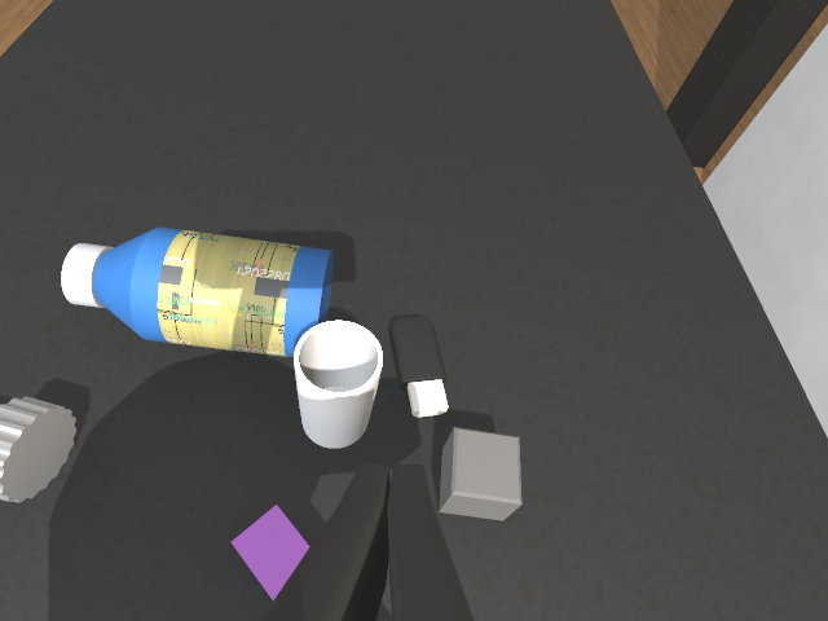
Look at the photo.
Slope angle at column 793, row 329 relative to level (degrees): 90
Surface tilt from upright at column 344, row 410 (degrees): 1
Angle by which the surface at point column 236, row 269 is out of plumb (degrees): 77
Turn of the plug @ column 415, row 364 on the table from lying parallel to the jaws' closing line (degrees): 79
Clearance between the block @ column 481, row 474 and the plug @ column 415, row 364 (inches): 0.7
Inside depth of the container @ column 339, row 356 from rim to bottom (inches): 2.1
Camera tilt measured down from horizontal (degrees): 53
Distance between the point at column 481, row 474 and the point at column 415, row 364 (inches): 2.7
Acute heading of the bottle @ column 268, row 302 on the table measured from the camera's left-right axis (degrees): 3
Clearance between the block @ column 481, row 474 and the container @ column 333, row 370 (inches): 1.5
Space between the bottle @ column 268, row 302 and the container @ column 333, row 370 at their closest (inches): 0.2
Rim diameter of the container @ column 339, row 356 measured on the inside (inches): 1.2
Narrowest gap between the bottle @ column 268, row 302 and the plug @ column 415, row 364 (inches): 1.4
